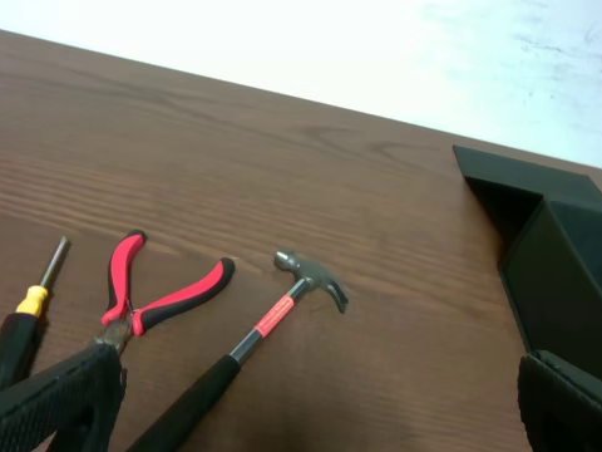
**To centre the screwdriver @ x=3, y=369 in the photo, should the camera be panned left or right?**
left

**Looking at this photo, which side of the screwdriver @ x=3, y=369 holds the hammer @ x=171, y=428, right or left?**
right

